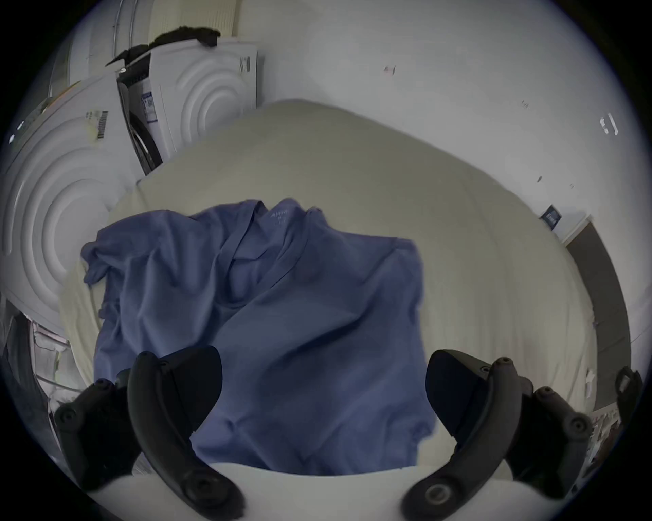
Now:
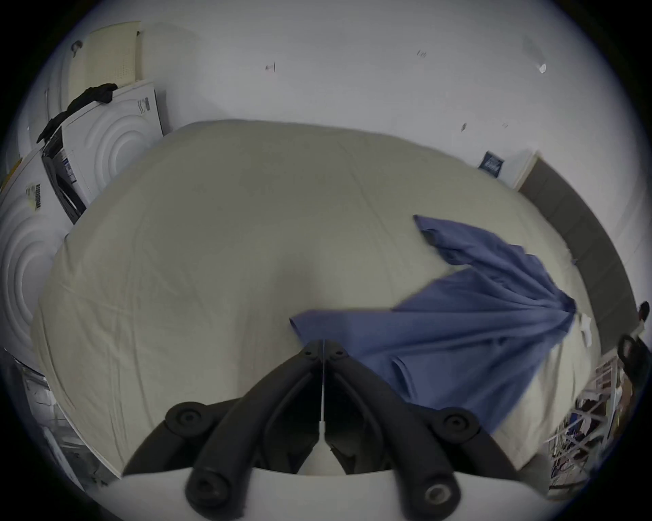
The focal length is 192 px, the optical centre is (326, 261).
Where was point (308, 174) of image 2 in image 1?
[456, 207]
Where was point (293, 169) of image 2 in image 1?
[444, 198]
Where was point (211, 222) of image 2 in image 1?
[401, 237]
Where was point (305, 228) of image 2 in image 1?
[474, 267]
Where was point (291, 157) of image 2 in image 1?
[434, 181]
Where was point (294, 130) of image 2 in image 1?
[415, 145]
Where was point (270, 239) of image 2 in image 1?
[456, 271]
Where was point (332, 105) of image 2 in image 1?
[439, 126]
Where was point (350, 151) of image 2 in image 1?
[470, 188]
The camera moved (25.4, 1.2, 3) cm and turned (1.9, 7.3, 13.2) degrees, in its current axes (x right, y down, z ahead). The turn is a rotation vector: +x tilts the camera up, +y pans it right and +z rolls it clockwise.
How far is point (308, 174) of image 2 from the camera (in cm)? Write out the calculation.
Match in image 1: (456, 207)
Lens distortion: too large to triangulate
Estimated depth ≈ 37.7 cm
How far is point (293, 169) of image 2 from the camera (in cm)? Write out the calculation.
Match in image 1: (444, 198)
Lens distortion: too large to triangulate
Estimated depth ≈ 38.3 cm
